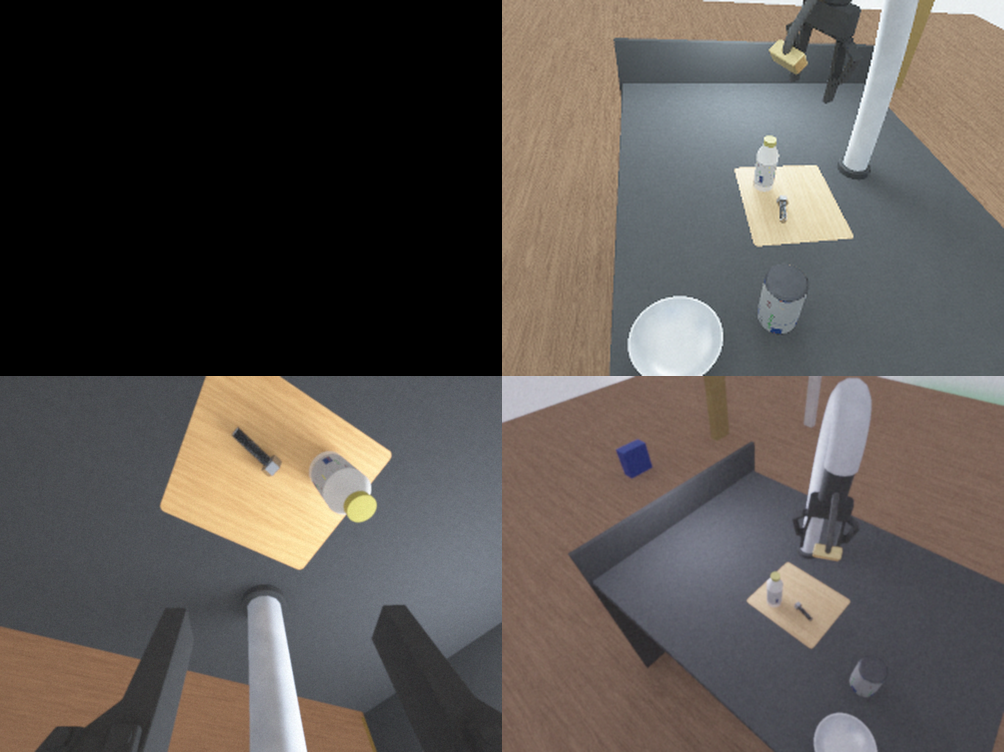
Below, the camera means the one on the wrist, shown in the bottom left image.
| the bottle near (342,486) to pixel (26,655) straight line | 2.383 m |
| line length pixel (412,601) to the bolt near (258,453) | 0.445 m |
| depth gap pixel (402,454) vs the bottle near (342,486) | 0.089 m |
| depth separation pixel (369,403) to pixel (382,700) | 0.458 m |
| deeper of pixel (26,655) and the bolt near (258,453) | pixel (26,655) |
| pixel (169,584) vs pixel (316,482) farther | pixel (169,584) |
